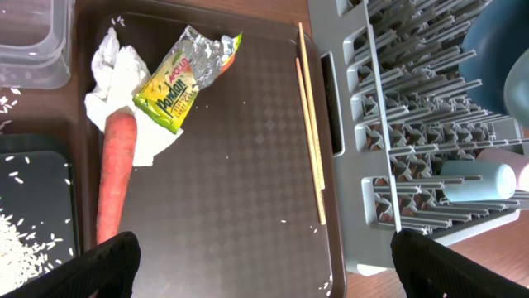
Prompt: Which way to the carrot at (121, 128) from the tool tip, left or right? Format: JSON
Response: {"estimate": "left"}

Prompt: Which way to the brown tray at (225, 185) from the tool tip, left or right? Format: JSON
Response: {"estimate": "left"}

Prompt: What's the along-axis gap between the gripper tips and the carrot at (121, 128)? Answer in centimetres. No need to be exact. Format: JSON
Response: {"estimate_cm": 16}

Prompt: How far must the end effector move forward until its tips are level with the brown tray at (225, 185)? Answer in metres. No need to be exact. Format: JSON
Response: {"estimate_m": 0.20}

